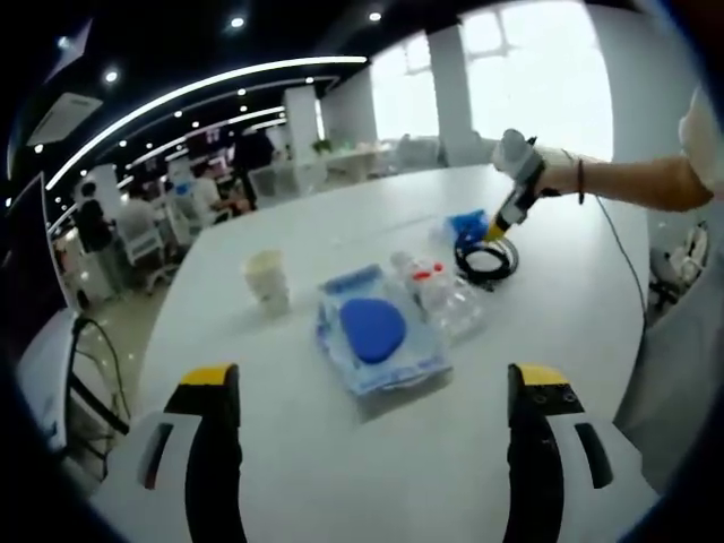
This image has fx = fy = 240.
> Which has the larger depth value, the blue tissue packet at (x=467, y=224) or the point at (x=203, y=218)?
The point at (x=203, y=218)
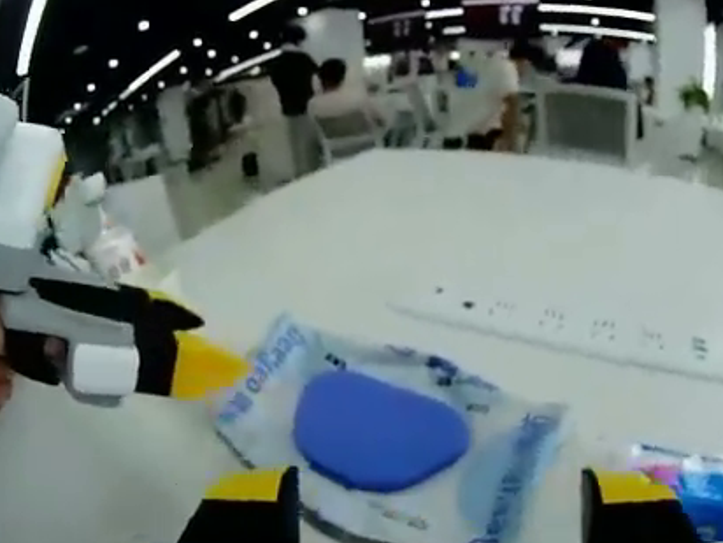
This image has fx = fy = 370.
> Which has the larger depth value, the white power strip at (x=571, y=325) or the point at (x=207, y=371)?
The white power strip at (x=571, y=325)
